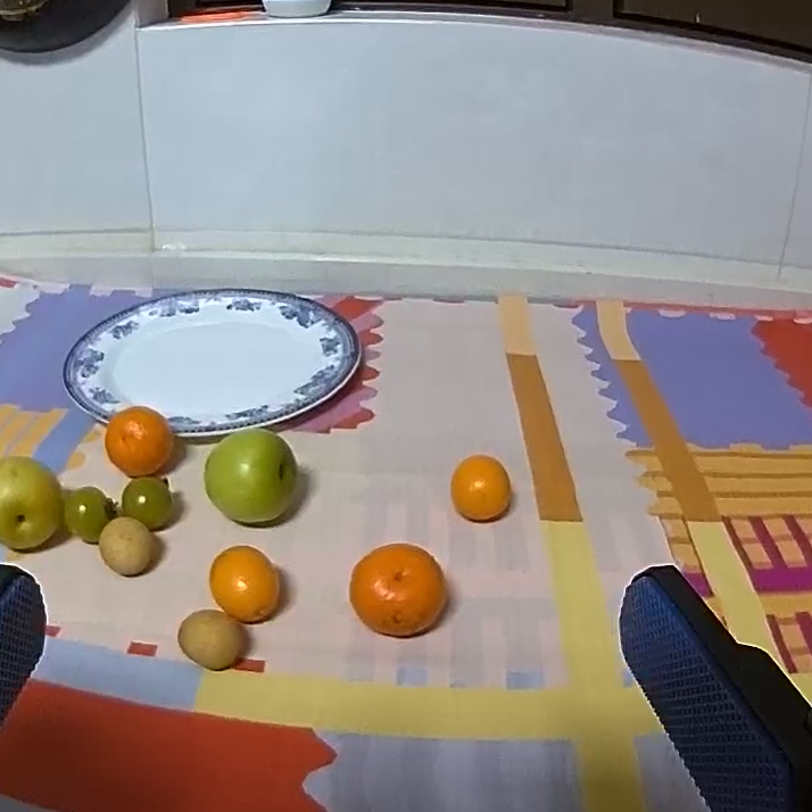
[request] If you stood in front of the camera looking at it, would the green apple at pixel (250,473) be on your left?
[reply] No.
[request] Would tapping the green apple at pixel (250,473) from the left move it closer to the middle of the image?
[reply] Yes.
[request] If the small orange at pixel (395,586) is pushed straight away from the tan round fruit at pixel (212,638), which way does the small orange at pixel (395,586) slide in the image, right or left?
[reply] Right.
